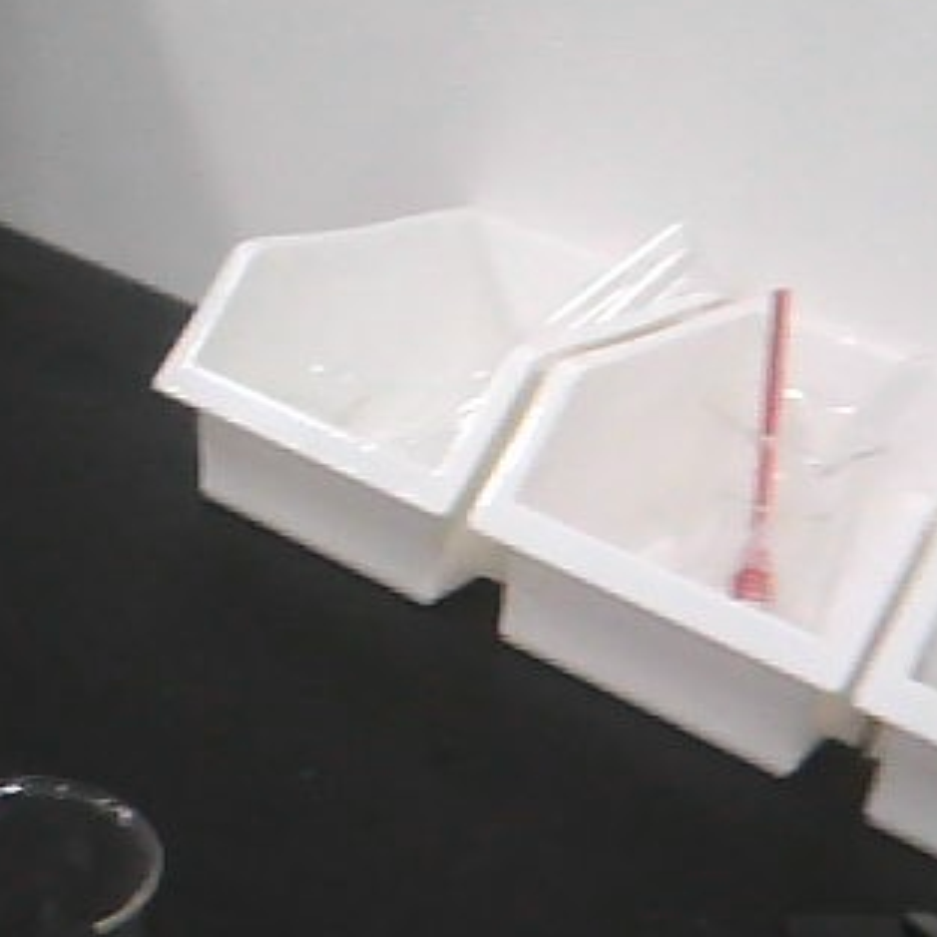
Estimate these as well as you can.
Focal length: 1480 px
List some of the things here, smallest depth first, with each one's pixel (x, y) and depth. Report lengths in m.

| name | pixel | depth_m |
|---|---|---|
| red stirring stick | [755, 579] | 0.665 |
| white plastic bin | [351, 393] | 0.742 |

